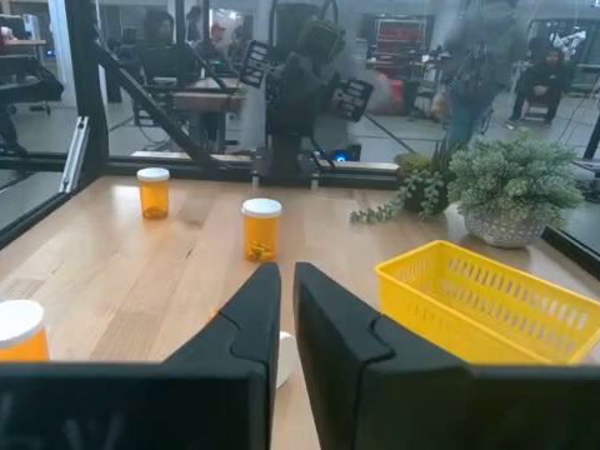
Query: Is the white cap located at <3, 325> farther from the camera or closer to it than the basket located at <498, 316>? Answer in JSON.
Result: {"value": "closer"}
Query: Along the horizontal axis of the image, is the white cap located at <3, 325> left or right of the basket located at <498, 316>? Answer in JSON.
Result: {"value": "left"}
